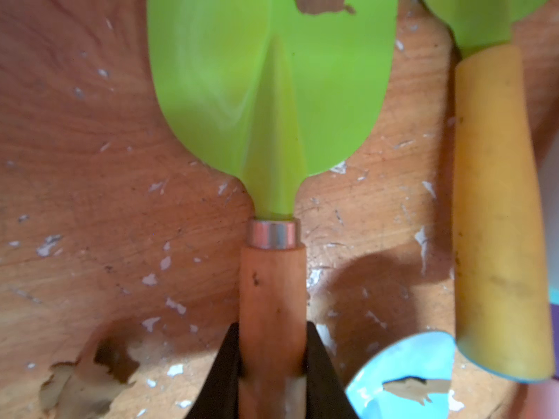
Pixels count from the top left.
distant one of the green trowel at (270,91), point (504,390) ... point (504,390)
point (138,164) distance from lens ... 3 inches
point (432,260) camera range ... 4 inches
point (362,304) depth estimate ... 4 inches
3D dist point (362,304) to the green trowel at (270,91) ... 4 inches
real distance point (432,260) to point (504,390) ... 4 inches
